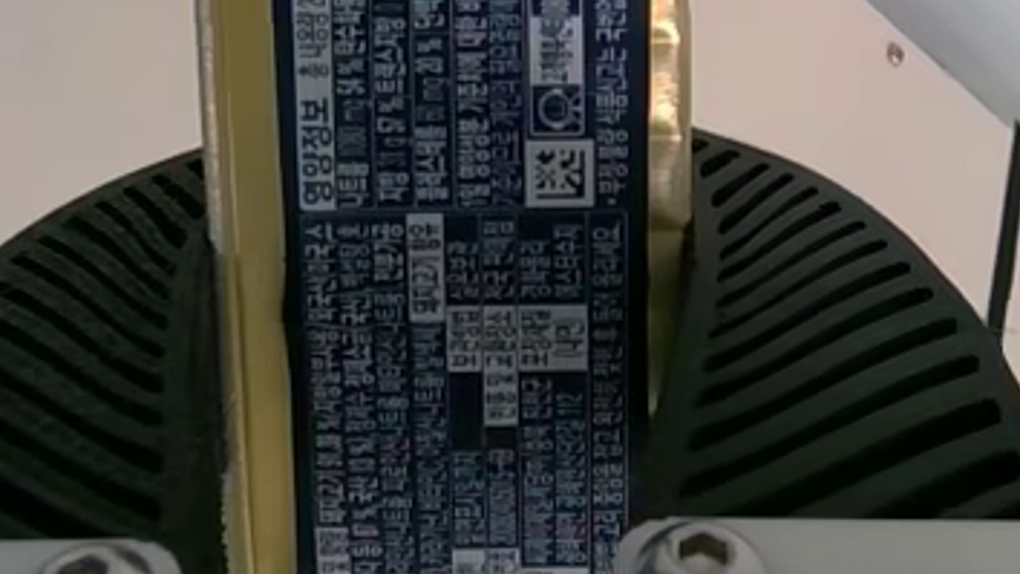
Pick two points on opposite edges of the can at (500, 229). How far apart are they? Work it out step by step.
Physical size: about 4.6 cm
Edges: (215, 245), (687, 219)
Size in the image = sqrt((687 - 215)^2 + (245 - 219)^2) = 473 px
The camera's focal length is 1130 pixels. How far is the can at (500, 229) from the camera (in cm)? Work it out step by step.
Depth = focal length * physical size / size in the image = 1130 * 4.6 / 473 = 11.0 cm
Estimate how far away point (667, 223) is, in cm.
11.2
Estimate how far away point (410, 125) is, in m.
0.109
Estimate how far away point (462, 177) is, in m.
0.110
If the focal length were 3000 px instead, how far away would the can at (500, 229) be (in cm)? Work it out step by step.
Depth = focal length * physical size / size in the image = 3000 * 4.6 / 473 = 29.2 cm
